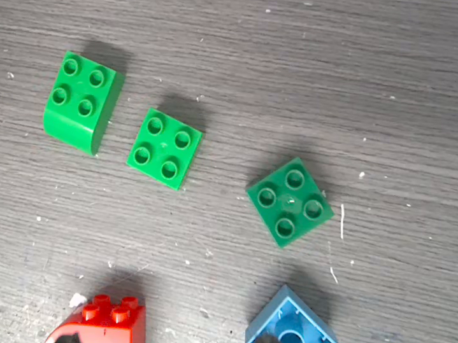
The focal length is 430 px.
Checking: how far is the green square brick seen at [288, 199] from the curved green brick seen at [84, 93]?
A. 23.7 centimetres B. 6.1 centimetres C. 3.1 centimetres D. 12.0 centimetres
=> D. 12.0 centimetres
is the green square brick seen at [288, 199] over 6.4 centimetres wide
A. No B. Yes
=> A. No
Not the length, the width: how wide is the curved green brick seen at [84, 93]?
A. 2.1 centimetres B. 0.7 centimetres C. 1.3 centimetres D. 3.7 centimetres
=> D. 3.7 centimetres
